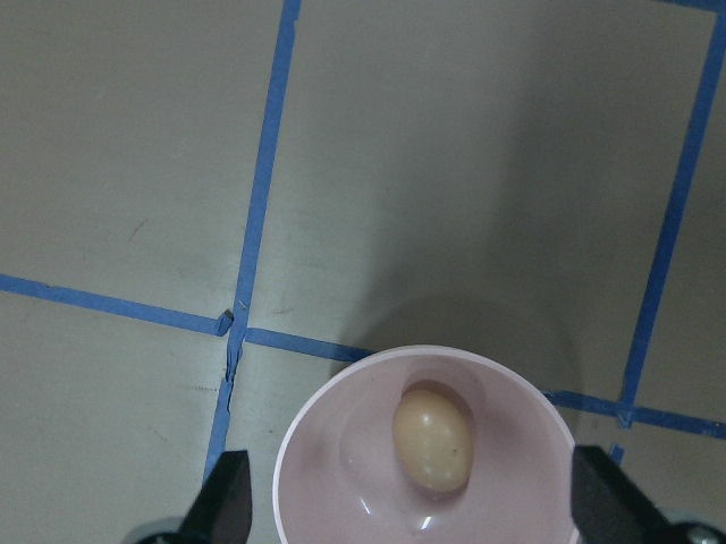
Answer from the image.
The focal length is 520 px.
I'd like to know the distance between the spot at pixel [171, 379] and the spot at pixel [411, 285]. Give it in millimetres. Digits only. 159
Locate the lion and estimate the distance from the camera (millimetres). Not found.
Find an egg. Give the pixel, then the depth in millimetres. [431, 440], 283 mm
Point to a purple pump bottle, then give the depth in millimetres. No purple pump bottle visible.
